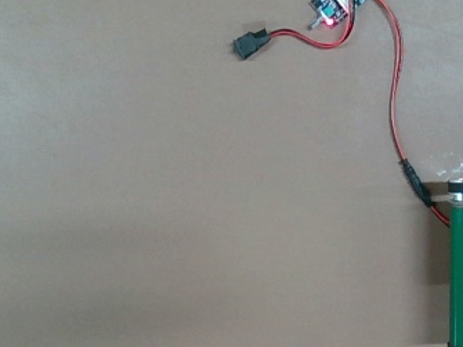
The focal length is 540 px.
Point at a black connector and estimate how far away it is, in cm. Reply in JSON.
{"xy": [252, 42], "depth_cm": 54.8}
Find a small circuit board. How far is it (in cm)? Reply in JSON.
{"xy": [331, 3], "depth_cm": 54.5}
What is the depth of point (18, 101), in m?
0.572
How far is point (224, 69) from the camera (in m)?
0.566
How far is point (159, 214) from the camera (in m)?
0.597
